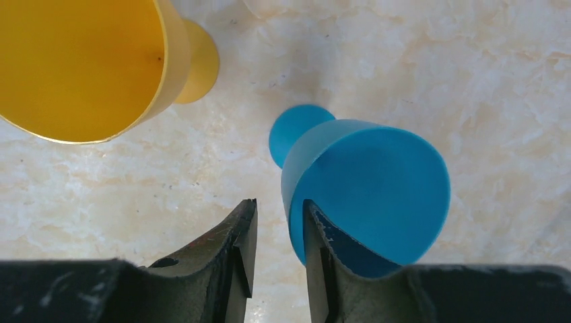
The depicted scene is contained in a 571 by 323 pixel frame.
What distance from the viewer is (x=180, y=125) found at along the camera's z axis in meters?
0.284

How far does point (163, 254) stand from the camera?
1.054ft

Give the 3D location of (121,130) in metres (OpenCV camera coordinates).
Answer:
(-0.070, -0.014, 0.124)

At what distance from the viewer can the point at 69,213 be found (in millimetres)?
300

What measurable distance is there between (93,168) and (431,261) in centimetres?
39.3

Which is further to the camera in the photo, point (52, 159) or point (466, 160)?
point (466, 160)

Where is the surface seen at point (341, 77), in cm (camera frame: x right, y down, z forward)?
(5.5, -8.4, 28.4)

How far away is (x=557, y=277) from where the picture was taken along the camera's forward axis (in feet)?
0.110

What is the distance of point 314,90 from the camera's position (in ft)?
0.936

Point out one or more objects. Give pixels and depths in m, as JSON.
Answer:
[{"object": "yellow goblet", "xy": [81, 60], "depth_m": 0.159}, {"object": "blue goblet", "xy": [378, 182], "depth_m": 0.197}]

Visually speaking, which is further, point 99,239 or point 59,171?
point 99,239

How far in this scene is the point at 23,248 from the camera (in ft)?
1.006

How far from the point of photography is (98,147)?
11.18 inches

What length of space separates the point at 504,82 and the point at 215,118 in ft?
0.979

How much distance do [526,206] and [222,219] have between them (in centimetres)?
35.6

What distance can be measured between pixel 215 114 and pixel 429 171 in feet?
0.653

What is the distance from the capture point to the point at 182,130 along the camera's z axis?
0.937 ft
